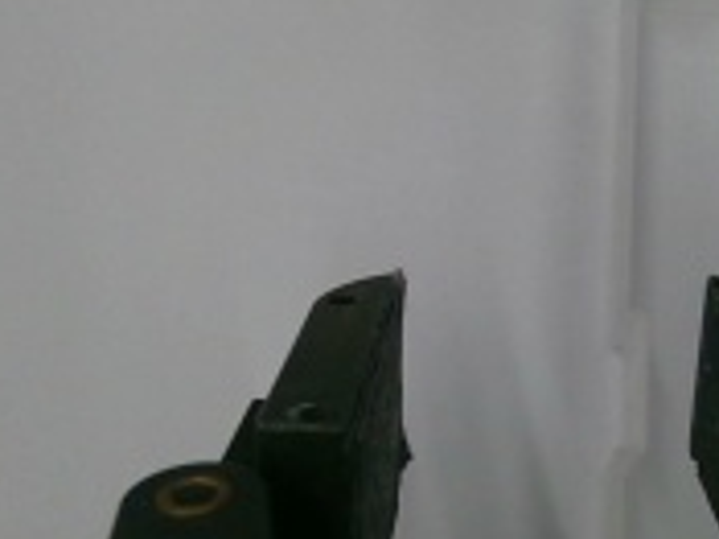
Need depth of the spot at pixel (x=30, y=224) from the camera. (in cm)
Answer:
around 18.0 cm
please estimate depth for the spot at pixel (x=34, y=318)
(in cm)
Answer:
around 17.2 cm
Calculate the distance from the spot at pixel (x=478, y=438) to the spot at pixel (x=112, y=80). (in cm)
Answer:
around 10.4 cm
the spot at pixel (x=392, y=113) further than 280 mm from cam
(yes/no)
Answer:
no
